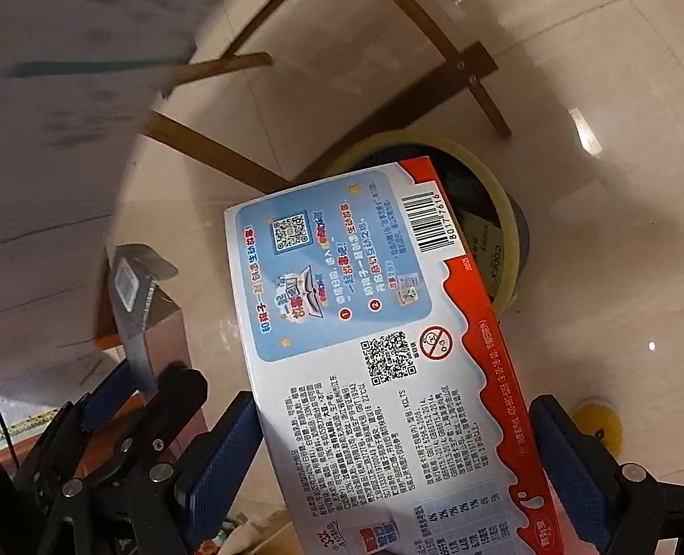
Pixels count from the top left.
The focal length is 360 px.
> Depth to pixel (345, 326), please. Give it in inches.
That's 4.1 in.
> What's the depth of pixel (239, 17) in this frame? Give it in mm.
About 869 mm from the camera.
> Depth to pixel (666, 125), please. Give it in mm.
About 325 mm.
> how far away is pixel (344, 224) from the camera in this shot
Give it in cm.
Around 11.6 cm.
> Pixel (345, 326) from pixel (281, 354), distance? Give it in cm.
Best guess: 2.1 cm.
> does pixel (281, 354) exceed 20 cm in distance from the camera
No.
